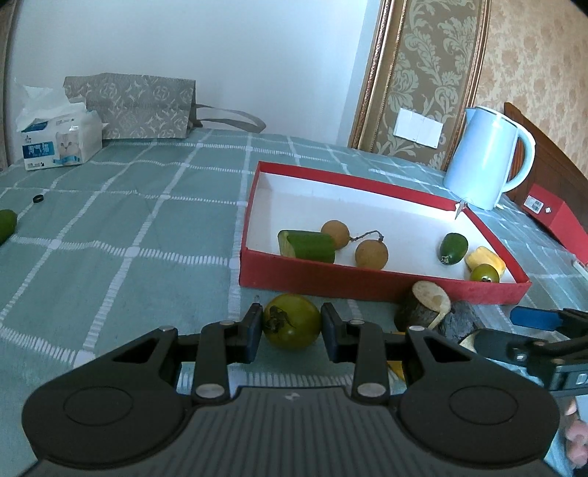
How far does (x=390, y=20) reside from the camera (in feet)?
1.73

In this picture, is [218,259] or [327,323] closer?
[327,323]

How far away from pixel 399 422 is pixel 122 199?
318mm

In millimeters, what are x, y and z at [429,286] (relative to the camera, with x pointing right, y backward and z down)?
(104, -187, 31)

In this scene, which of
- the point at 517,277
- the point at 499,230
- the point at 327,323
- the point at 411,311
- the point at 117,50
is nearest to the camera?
the point at 327,323

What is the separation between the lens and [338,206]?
33.8cm

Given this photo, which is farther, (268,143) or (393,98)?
(393,98)

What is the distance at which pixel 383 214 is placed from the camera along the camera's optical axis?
0.34 m

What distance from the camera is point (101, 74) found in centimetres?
35.9

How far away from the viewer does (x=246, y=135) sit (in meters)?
0.56

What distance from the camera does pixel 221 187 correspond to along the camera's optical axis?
33.3cm

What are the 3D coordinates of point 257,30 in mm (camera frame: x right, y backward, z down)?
(-97, -593, -602)

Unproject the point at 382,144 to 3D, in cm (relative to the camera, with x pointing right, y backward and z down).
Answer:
(26.9, -75.1, -30.1)

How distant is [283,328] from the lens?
13.8 cm

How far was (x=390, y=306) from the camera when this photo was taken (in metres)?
0.21

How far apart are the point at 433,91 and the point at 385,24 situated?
0.858 ft

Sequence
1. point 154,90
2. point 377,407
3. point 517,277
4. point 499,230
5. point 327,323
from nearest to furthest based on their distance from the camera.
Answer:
point 377,407 < point 327,323 < point 517,277 < point 154,90 < point 499,230

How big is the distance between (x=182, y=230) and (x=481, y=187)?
2.029ft

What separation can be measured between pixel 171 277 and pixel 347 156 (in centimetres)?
50.3

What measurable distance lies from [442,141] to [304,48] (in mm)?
527

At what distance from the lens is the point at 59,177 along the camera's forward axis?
281mm

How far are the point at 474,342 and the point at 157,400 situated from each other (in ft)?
0.60
